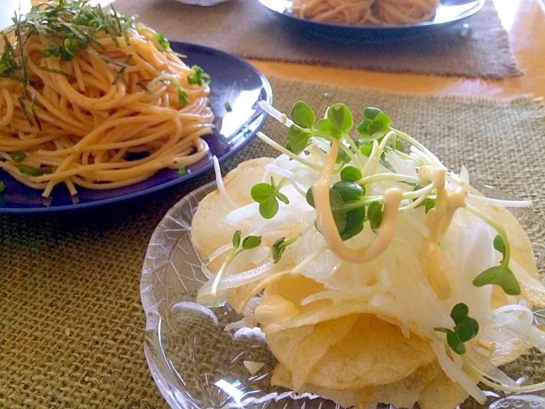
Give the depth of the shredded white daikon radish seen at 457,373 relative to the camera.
Approx. 23.6 cm.
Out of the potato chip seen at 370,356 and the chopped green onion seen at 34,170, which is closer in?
The potato chip.
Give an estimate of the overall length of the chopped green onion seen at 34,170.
Approx. 1.8 cm.
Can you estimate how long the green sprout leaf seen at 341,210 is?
Approx. 1.8 cm.
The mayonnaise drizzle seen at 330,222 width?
Approx. 2.8 cm.
